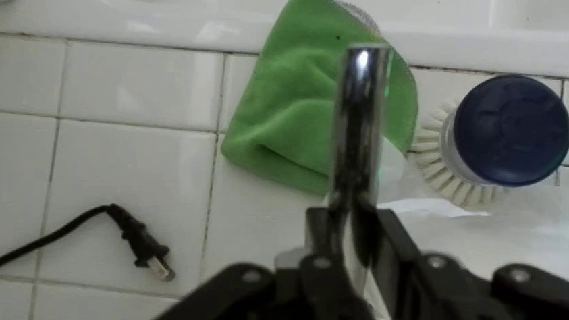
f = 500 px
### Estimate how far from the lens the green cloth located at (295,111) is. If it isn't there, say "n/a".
31.6 cm

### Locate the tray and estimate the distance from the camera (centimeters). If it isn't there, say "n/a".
n/a

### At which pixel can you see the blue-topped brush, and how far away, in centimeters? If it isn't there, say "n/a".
(511,129), 25.8 cm

